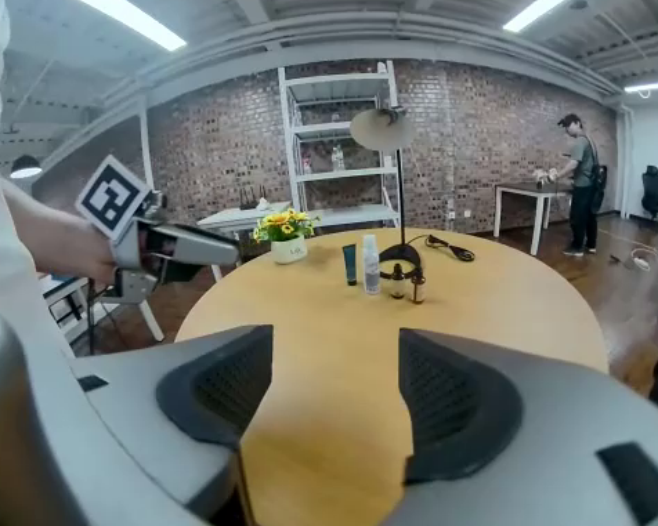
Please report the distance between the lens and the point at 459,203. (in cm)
235.4
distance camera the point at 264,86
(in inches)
74.6
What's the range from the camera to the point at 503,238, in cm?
234.1
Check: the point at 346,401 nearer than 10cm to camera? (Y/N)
N
